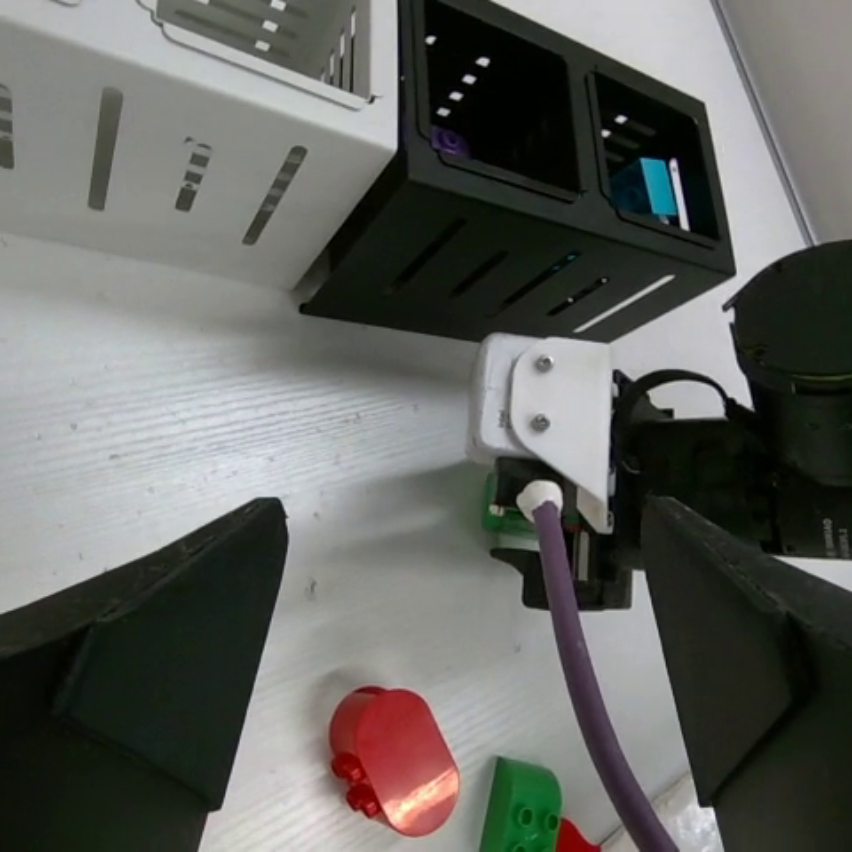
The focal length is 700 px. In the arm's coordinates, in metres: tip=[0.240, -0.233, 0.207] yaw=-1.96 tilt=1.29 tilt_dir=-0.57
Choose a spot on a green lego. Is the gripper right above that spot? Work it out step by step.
Green lego: pixel (522, 817)
Going straight down, the gripper lands at: (239, 605)
Error right in the image ≈ 0.142 m
Error up in the image ≈ -0.095 m
Image right, in the arm's axes = (cos(yaw), sin(yaw)) = (cos(-1.96), sin(-1.96)) = (-0.379, -0.925)
Image up, in the arm's axes = (-sin(yaw), cos(yaw)) = (0.925, -0.379)
Move = error right * image right + error up * image up = 0.142 * (-0.379, -0.925) + (-0.095) * (0.925, -0.379) = (-0.142, -0.095) m
Goal = tip + move = (0.240, -0.233) + (-0.142, -0.095) = (0.098, -0.328) m
Distance to move = sqrt((-0.142)^2 + (-0.095)^2) = 0.171 m
Lined up (within 0.02 m)? 0.171 >= 0.02, so no
